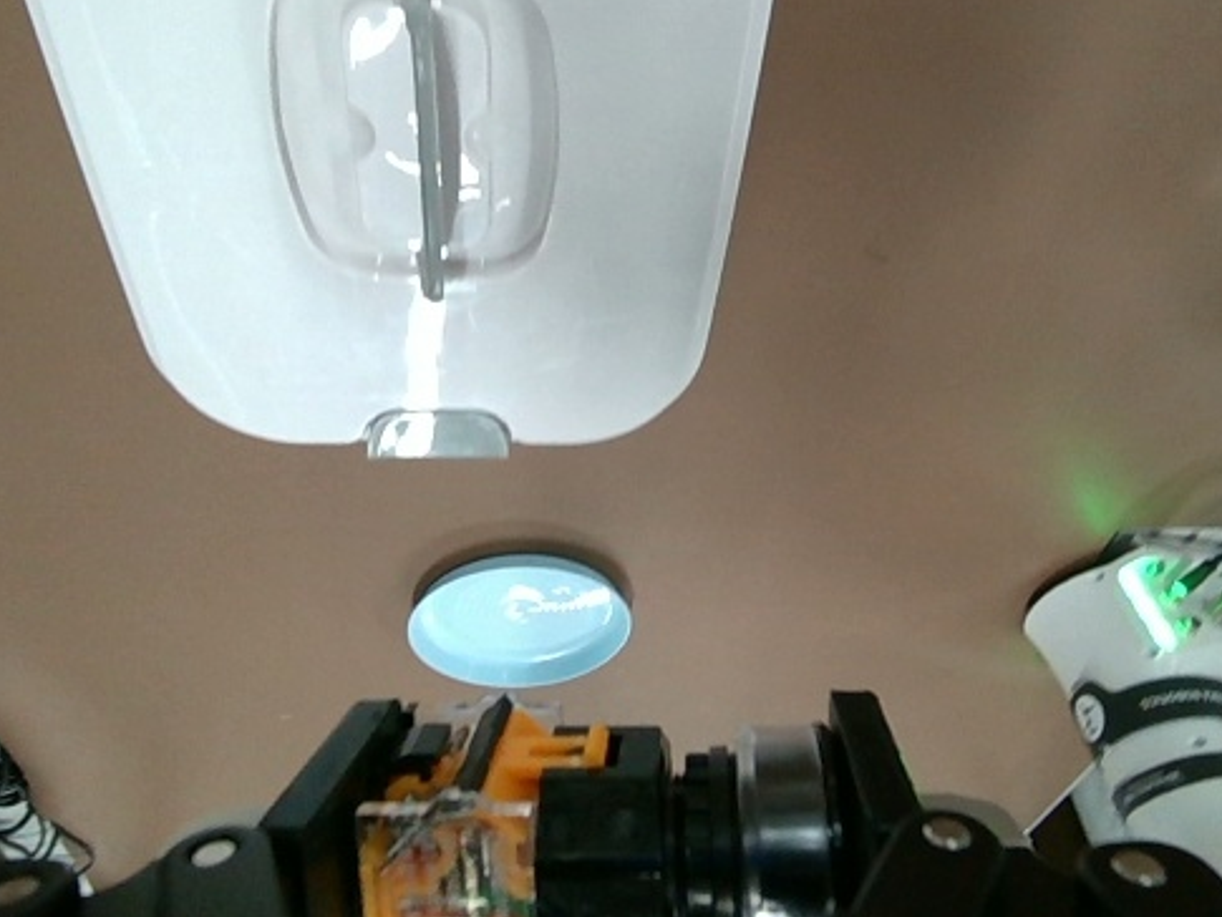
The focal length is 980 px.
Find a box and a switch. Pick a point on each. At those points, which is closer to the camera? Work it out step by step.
Box: pixel (598, 21), depth ≈ 33.0 cm
Switch: pixel (525, 860), depth ≈ 12.5 cm
Compare the depths: 12.5 < 33.0
Closer: switch
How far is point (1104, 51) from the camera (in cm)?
52.5
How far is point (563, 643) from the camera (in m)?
0.865
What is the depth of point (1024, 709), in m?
1.076
